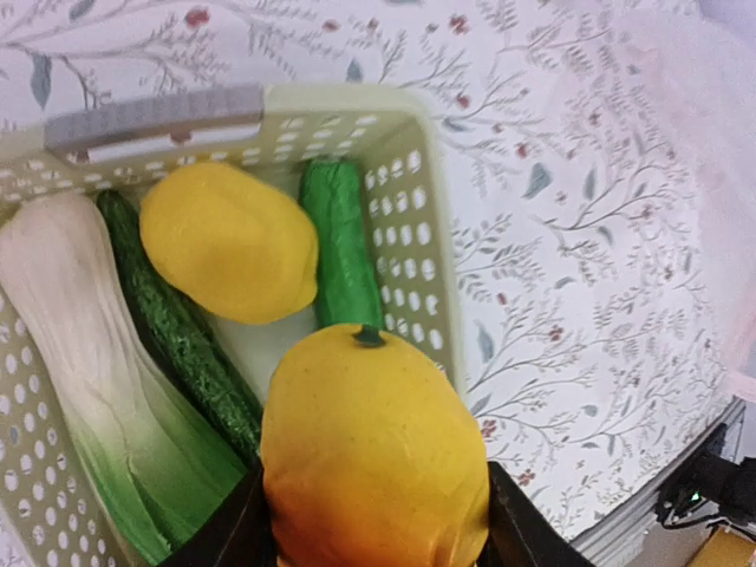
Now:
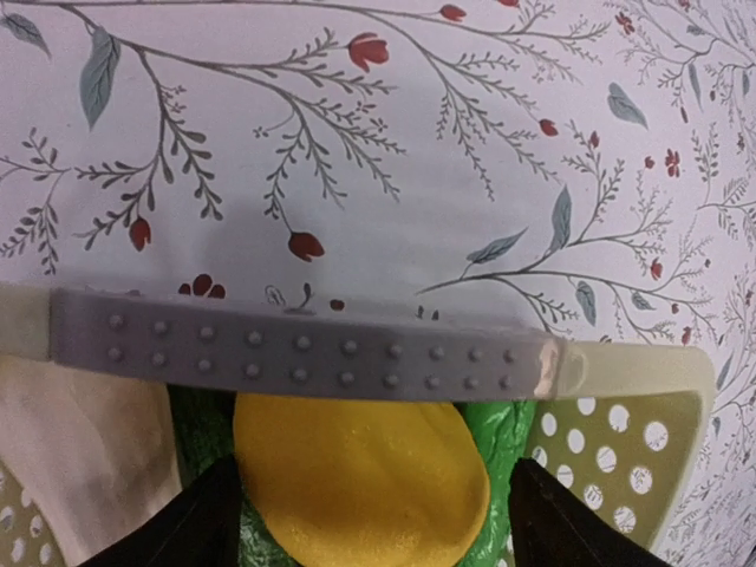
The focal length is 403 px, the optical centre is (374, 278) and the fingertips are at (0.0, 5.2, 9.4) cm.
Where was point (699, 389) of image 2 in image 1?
[401, 108]
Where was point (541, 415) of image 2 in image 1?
[367, 200]
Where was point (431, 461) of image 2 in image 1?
[264, 206]
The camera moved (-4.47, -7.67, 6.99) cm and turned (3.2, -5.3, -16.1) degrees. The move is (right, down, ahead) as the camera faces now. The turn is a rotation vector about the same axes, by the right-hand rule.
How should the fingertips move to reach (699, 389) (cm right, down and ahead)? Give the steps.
Match in image 1: (401, 108)
Lens distortion: too large to triangulate
Depth ≈ 7.5 cm
Right of the camera ≈ 8.1 cm
Down from the camera ≈ 2.8 cm
From the fingertips = (right, down, depth) - fingertips = (8.1, 2.8, 7.5) - (0.0, 5.2, 9.4) = (8.1, -2.4, -1.9) cm
Between the fingers? no
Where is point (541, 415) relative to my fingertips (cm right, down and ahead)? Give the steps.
Match in image 1: (367, 200)
Lens distortion: too large to triangulate
Depth ≈ 13.4 cm
Right of the camera ≈ 6.1 cm
Down from the camera ≈ 5.0 cm
From the fingertips = (right, down, depth) - fingertips = (6.1, 5.0, 13.4) - (0.0, 5.2, 9.4) = (6.1, -0.2, 4.0) cm
Between the fingers? no
